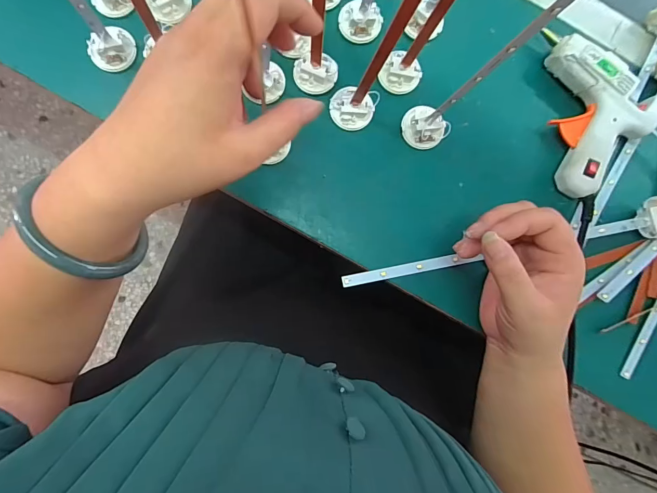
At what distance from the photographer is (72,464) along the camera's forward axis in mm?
135

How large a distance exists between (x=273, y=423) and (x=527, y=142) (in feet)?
1.093

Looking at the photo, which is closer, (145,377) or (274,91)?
(145,377)

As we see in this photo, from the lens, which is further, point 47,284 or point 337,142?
point 337,142

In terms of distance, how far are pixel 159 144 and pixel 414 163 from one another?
0.241 m

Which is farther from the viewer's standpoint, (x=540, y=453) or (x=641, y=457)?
(x=641, y=457)

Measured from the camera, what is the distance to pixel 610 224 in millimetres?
372

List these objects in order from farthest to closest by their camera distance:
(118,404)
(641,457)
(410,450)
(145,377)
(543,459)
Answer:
(641,457) > (543,459) > (410,450) > (145,377) > (118,404)

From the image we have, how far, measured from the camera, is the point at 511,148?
1.196ft

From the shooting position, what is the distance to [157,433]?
6.26 inches

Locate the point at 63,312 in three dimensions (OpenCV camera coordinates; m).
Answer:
(-0.160, 0.039, 0.209)

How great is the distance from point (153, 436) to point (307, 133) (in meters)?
0.263

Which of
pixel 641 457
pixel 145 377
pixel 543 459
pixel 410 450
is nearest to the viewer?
pixel 145 377

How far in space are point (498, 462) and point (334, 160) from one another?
0.293 m

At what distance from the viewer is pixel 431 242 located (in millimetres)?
344

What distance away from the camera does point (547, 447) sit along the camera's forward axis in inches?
11.87

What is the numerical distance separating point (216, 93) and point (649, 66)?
418 millimetres

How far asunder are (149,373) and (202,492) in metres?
0.065

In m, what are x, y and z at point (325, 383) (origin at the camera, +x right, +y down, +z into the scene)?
(-0.003, 0.085, 0.234)

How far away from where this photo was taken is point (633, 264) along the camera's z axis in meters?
0.367

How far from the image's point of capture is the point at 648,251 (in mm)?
367

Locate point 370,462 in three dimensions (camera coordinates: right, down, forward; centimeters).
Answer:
(2.1, 11.4, 20.0)

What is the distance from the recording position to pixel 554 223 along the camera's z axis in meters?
0.276
